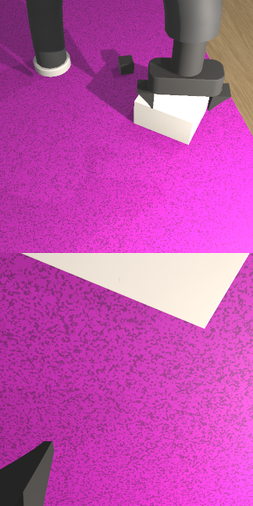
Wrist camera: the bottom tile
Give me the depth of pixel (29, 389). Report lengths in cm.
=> approx. 28.8 cm
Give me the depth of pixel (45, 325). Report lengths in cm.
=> approx. 25.3 cm
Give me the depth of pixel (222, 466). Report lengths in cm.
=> approx. 34.5 cm
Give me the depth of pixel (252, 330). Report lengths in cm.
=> approx. 25.4 cm
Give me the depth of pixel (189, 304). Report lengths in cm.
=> approx. 17.0 cm
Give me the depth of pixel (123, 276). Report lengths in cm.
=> approx. 16.2 cm
